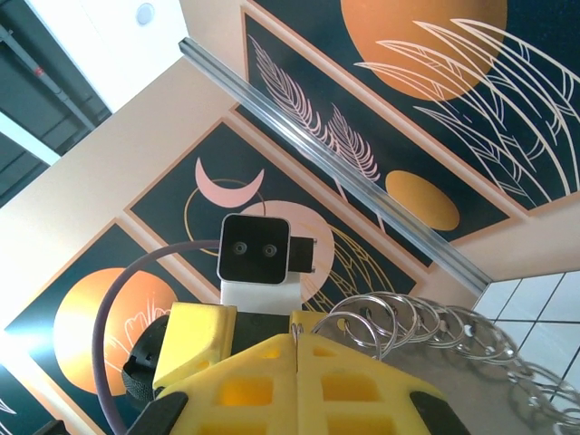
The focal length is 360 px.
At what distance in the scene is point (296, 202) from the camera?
0.851 m

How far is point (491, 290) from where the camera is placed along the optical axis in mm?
735

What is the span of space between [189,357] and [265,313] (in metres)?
0.087

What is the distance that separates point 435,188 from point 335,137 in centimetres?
24.1

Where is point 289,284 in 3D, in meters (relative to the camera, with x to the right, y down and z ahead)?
(0.000, 0.038, 0.217)

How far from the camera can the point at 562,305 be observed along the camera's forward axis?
52.1 centimetres

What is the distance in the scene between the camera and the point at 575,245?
547mm

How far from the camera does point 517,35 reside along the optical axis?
38.0cm

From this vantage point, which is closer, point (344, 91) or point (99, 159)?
point (344, 91)

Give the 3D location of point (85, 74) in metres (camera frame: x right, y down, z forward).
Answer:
(-1.211, -0.870, 2.104)

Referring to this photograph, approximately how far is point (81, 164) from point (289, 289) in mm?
799

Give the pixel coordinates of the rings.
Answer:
(426, 326)

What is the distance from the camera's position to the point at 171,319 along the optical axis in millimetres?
142

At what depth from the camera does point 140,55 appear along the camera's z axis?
224.9 centimetres

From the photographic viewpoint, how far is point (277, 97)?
838 mm

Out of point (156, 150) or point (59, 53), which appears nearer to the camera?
point (156, 150)

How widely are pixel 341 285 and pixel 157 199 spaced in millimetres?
466

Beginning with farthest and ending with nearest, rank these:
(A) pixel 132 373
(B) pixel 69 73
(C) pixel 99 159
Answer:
1. (B) pixel 69 73
2. (C) pixel 99 159
3. (A) pixel 132 373
